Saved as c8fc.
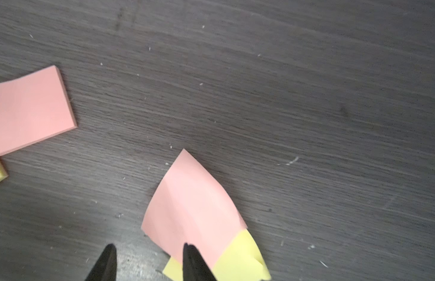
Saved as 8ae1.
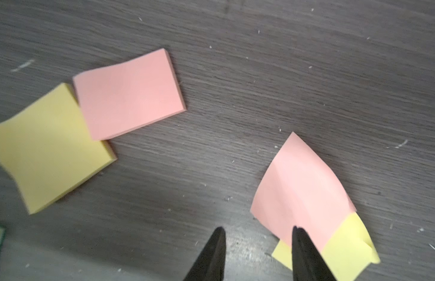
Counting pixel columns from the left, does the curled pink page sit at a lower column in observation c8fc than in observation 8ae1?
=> yes
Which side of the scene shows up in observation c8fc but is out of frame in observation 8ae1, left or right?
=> right
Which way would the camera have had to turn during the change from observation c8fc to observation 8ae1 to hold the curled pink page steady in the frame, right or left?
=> right
